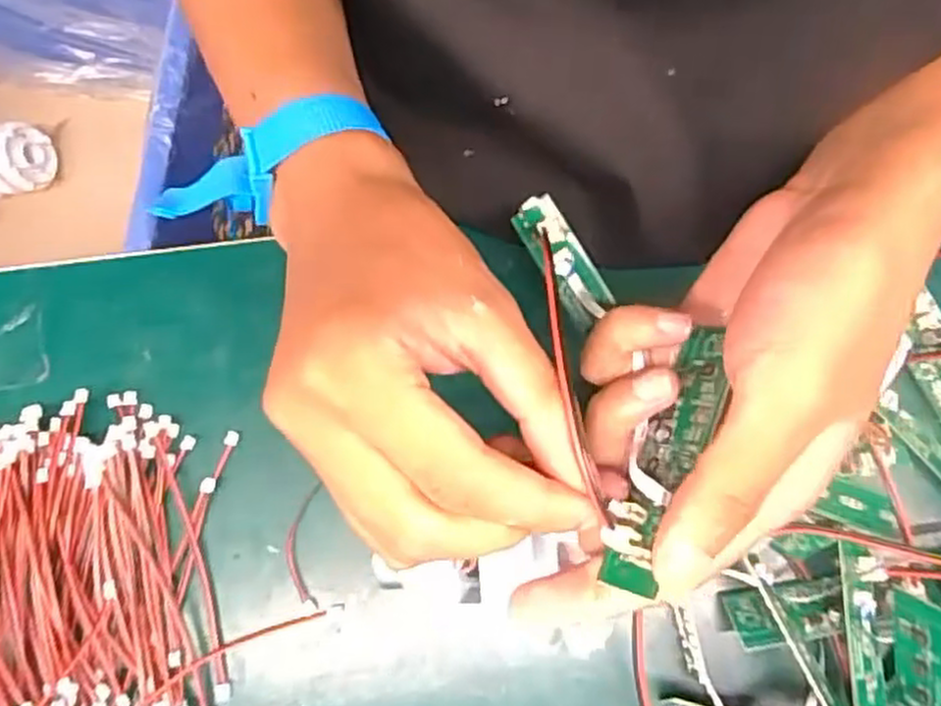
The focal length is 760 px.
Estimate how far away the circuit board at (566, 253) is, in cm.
27.8
